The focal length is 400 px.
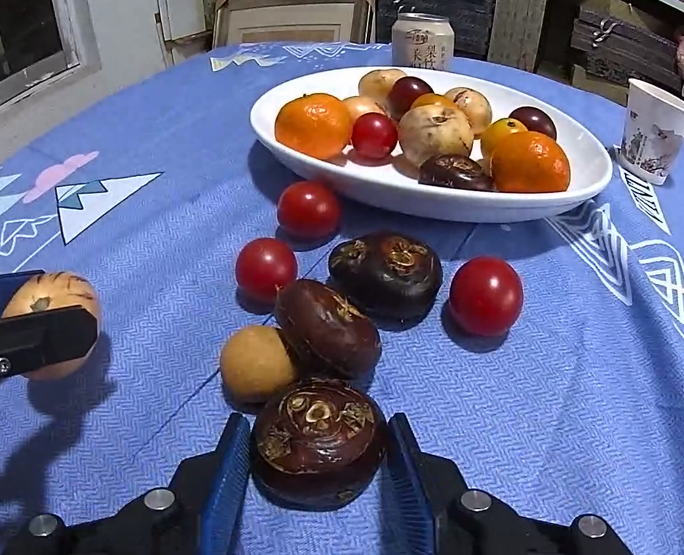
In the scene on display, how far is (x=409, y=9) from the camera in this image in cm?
114.7

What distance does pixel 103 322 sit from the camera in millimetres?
167

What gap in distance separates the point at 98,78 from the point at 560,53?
156.9 centimetres

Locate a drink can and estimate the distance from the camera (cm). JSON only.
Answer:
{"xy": [420, 40], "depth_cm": 34.9}

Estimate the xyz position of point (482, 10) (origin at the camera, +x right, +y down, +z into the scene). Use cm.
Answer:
(46.0, -87.5, 104.4)

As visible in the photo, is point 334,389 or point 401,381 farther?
point 401,381

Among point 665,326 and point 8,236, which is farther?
point 8,236

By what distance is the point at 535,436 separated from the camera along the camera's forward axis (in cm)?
12.6

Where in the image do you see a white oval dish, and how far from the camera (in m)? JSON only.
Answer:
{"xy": [449, 203], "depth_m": 0.181}

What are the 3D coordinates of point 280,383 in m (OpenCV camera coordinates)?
(-0.020, 0.034, 0.128)

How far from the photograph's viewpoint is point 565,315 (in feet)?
0.55

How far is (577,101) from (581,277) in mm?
377

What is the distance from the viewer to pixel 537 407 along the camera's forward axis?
13.5 centimetres

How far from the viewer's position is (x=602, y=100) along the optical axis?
0.44m

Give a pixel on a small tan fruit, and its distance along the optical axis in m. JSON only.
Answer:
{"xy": [255, 364], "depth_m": 0.127}

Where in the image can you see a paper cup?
[655, 131]

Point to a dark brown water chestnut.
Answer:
[318,452]

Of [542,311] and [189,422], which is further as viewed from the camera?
[542,311]

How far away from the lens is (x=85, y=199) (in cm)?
26.0

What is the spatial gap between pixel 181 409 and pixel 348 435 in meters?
0.07

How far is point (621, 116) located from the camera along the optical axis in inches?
16.10

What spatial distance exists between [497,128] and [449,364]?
6.32 inches
